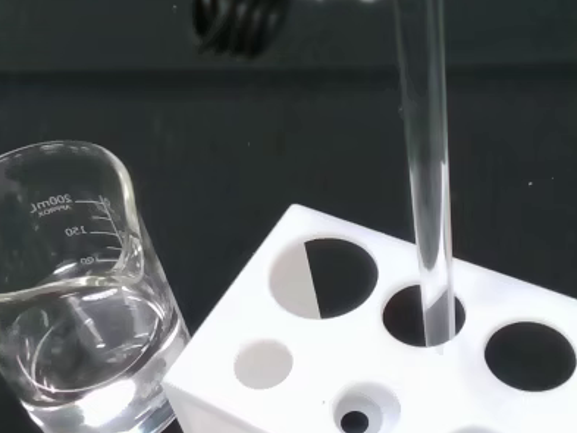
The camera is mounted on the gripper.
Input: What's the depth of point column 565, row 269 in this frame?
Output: The depth is 13.9 inches.
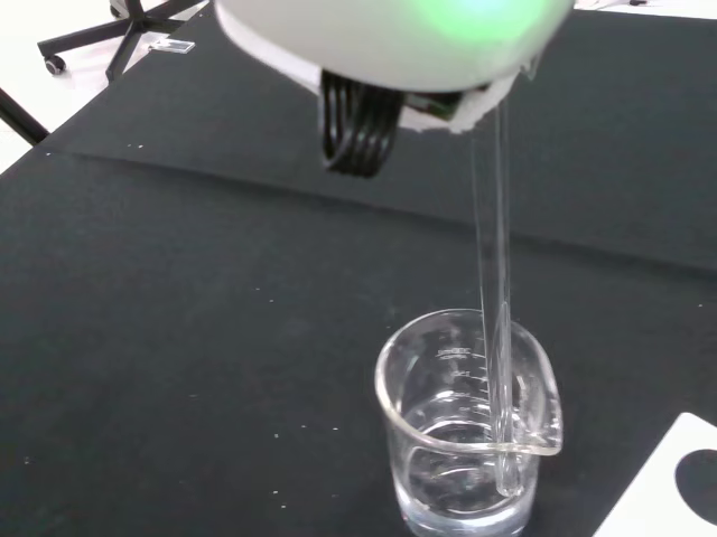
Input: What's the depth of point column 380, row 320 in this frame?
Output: The depth is 16.3 inches.
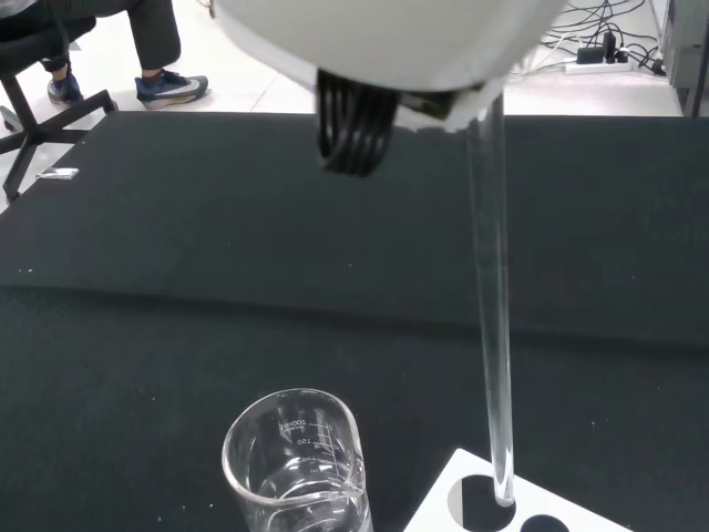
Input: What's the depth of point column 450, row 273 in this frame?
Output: The depth is 22.2 inches.
